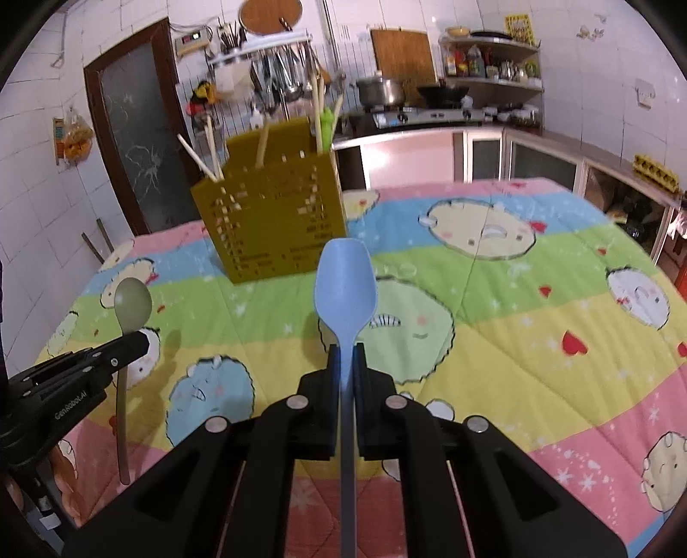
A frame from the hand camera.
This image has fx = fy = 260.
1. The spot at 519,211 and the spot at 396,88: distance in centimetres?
Roughly 114.2 cm.
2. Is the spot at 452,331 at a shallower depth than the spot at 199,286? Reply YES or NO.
YES.
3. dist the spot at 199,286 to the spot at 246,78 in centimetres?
Around 133.6 cm.
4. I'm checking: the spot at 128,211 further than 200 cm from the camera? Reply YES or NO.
NO.
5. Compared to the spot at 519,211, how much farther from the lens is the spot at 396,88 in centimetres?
My estimate is 74.0 cm.
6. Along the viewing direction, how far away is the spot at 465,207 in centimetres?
Close to 34.1 cm.
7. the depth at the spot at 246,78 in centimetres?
About 102.1 cm from the camera.
